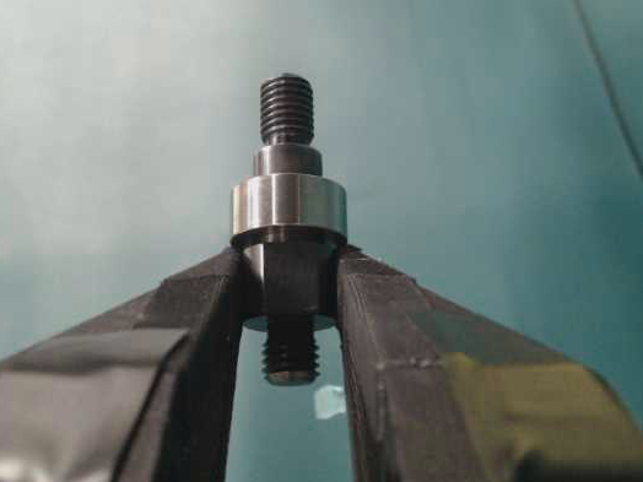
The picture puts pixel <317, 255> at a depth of 159 mm.
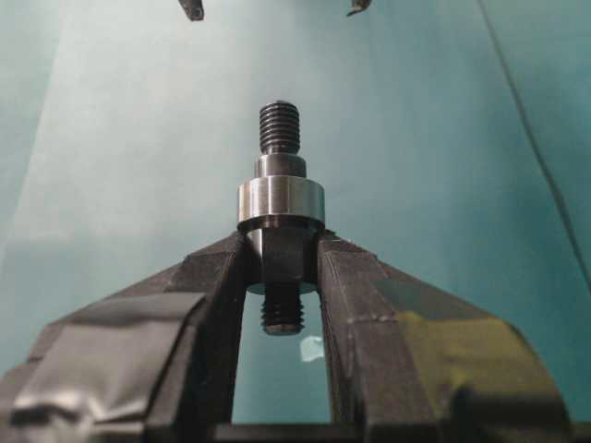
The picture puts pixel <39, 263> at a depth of 360 mm.
